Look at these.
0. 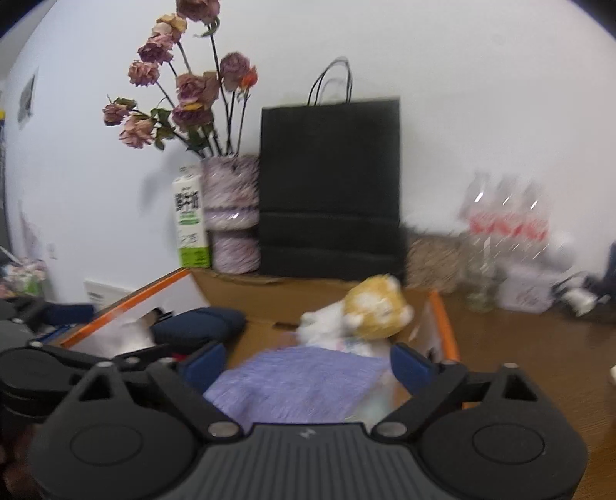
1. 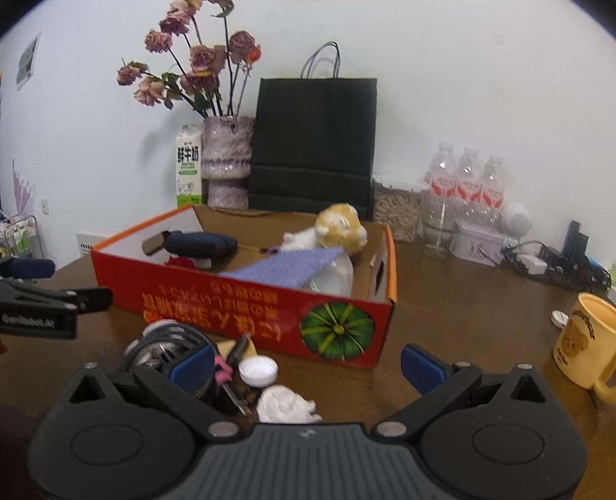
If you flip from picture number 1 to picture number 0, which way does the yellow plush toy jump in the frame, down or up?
down

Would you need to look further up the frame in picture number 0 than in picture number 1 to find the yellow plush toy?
no

